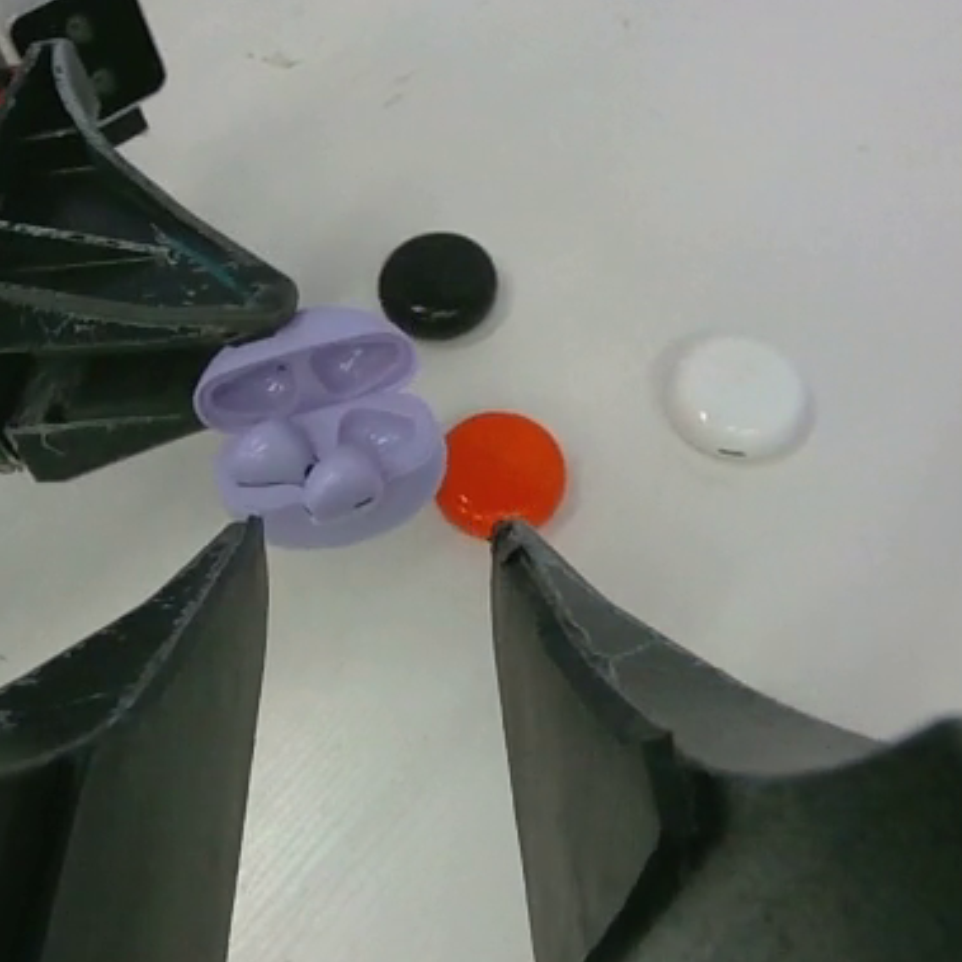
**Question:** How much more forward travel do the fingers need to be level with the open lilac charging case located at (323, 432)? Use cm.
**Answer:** About 4.8 cm, forward only.

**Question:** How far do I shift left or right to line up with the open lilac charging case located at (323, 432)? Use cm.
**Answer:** Something like 1.2 cm to the left.

